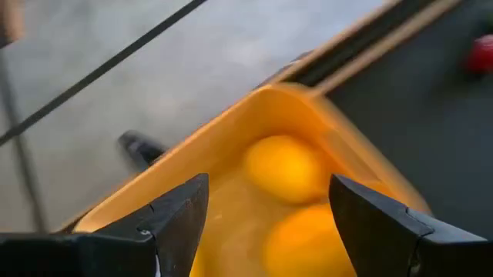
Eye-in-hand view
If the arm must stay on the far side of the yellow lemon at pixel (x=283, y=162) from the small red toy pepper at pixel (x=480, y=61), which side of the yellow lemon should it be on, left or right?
left

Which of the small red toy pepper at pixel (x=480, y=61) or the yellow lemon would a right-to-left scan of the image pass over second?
the yellow lemon

